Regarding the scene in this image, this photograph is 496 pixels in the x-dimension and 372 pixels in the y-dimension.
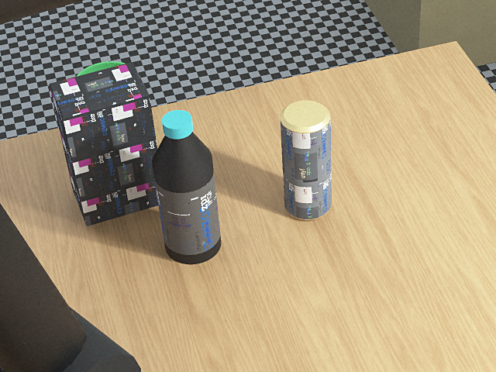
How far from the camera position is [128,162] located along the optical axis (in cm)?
122.5

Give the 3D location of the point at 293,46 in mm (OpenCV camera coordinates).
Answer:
(112, -343, 2771)

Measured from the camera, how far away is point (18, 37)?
287.2 centimetres

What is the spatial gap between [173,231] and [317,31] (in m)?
1.71

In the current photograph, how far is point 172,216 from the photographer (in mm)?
1167

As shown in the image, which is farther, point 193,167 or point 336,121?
point 336,121

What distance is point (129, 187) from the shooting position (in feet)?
4.10

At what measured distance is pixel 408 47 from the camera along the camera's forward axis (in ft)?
8.67

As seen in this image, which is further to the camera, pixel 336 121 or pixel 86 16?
pixel 86 16

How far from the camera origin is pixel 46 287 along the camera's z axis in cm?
86.2

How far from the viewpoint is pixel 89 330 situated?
95.0 centimetres

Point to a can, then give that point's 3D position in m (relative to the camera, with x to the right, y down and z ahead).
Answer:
(306, 159), at (0.062, -0.028, 1.184)

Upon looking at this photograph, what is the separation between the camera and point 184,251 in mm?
1198

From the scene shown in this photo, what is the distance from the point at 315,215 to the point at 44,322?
0.45 m

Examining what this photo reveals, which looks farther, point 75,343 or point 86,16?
point 86,16

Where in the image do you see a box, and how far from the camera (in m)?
[108,141], 1.197 m

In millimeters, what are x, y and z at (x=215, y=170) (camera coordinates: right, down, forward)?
(-38, -18, 1321)

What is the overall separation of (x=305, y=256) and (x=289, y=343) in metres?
0.12

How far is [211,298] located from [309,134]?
20.0 cm
